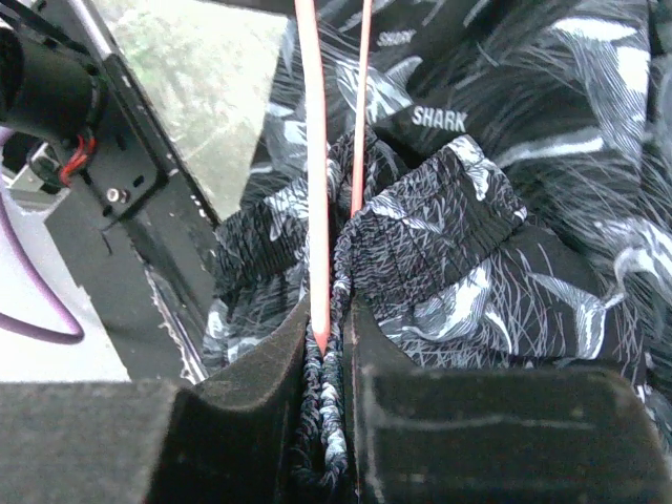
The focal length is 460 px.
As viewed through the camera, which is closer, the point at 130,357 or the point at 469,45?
the point at 469,45

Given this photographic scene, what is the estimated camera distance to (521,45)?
203mm

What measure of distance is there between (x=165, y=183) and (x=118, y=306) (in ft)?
0.319

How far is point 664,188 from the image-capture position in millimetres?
183

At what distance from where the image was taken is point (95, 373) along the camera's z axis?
348 mm

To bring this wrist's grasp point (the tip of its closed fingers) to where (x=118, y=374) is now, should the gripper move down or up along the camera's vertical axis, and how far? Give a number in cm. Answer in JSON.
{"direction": "down", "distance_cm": 7.2}

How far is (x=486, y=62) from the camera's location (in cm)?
22.0

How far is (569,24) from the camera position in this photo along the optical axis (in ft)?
0.590

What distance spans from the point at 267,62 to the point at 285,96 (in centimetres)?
4.1

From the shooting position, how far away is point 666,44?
17.0cm

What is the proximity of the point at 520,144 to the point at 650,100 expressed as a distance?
0.052 meters

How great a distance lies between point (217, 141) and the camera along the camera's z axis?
31.9cm

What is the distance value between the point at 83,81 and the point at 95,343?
7.56 inches

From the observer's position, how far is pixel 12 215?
15.20 inches

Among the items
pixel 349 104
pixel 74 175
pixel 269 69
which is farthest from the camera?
pixel 74 175

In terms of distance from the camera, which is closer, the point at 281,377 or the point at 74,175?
the point at 281,377

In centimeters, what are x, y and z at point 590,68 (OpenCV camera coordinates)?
(10.3, -7.4, 17.9)

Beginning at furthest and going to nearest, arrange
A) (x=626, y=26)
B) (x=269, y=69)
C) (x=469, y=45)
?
(x=269, y=69)
(x=469, y=45)
(x=626, y=26)

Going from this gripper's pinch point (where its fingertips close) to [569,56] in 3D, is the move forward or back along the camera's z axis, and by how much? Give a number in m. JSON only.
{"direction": "forward", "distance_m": 0.033}

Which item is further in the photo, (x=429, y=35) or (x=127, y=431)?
(x=429, y=35)

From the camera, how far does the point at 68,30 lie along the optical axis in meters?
0.370

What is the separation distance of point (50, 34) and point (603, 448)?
0.449m

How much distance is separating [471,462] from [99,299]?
370mm

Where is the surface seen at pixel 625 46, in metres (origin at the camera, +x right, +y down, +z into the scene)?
(0.112, -0.079, 0.169)

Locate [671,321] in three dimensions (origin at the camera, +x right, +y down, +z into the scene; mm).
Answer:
(150, 31, 196)

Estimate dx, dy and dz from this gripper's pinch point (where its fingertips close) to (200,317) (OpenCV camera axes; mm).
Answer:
(-94, 27, 168)

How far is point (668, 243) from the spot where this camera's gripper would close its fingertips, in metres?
0.150
